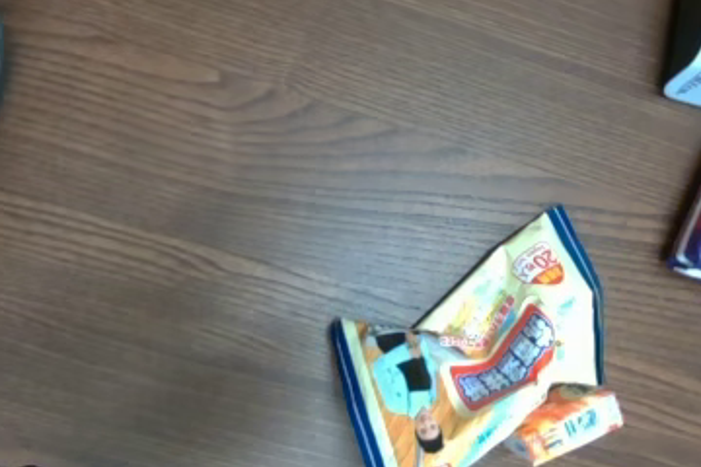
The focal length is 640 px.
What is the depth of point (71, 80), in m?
0.430
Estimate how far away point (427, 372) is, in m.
0.413
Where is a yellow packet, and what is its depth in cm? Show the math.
Pixel: (448, 378)
Edges: (357, 429), (601, 300)
Span in pixels = sqrt((601 - 357)^2 + (429 - 300)^2) = 276 px
Real span: about 19.7 cm
Depth = focal length * real span / span in pixels = 640 * 19.7 / 276 = 45.7 cm
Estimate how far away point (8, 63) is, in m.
0.423
